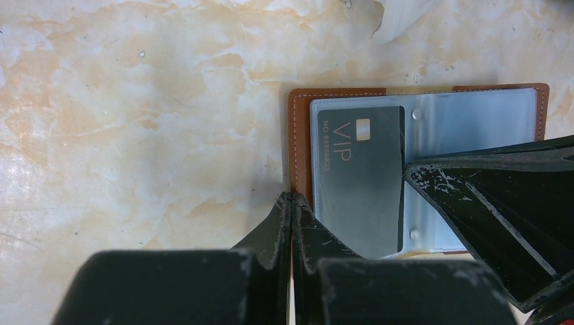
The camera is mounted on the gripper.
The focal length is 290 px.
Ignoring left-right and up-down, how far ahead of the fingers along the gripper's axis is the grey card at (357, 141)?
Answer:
approximately 0.024 meters
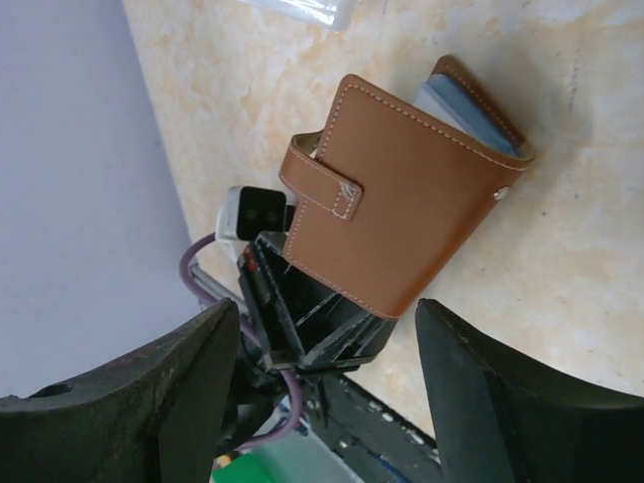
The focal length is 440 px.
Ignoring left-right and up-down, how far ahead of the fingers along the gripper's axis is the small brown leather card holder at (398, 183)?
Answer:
approximately 0.061 meters
